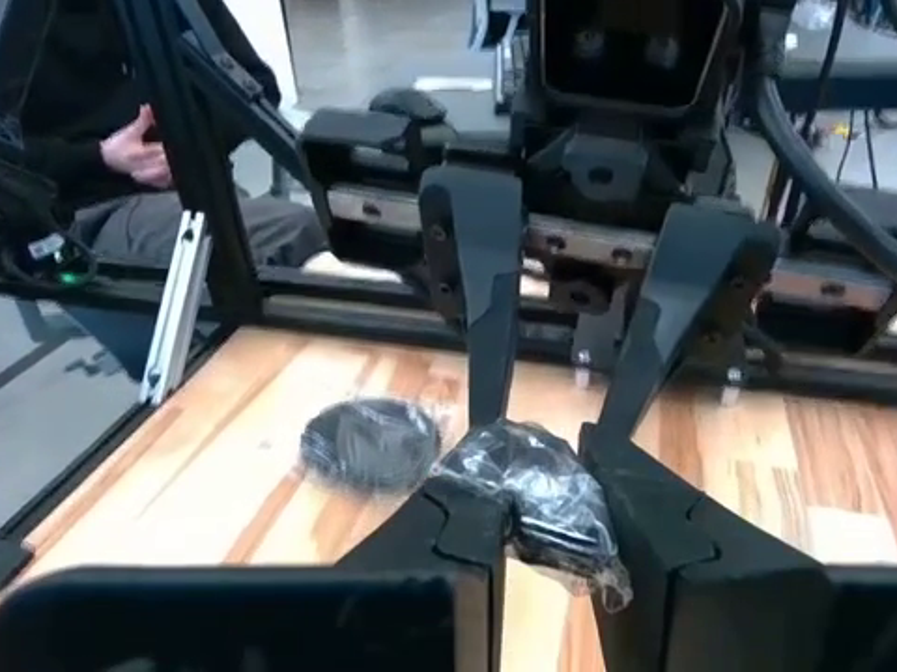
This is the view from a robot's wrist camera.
How wide is the dark round disc, for grasping purposes in centimeters?
Answer:
9.3 centimetres
